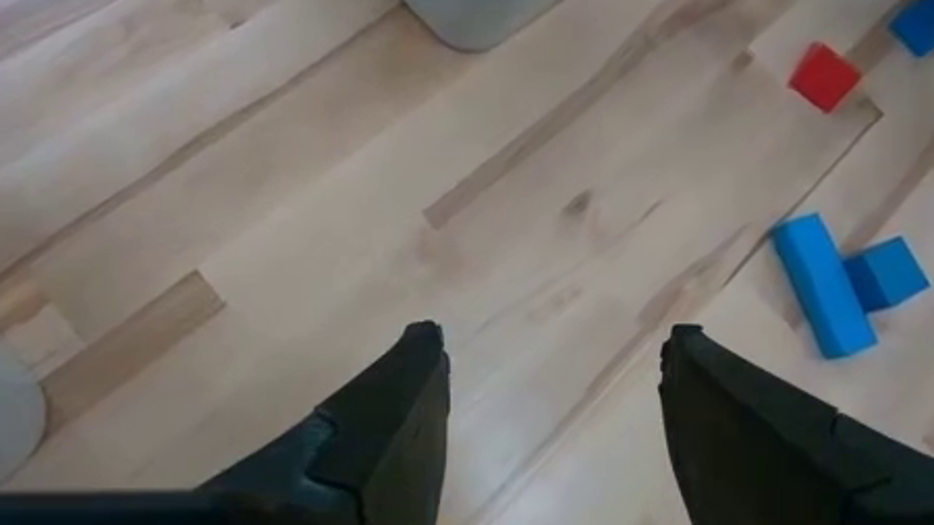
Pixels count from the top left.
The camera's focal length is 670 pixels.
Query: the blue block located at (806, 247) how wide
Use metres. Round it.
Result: 0.03
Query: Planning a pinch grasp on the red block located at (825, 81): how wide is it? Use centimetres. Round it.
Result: 3
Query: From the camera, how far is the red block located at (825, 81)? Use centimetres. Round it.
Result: 40
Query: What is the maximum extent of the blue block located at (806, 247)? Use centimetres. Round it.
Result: 7
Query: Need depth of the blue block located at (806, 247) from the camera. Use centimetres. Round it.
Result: 36
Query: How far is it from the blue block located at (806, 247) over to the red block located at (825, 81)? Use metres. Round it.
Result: 0.12
